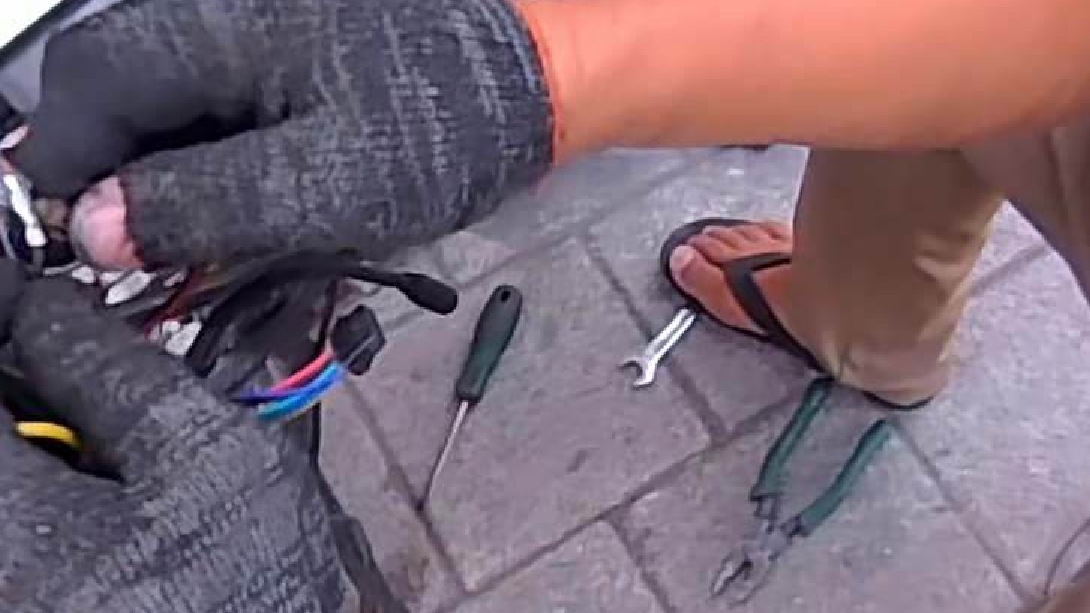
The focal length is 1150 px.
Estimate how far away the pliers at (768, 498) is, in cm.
96.7
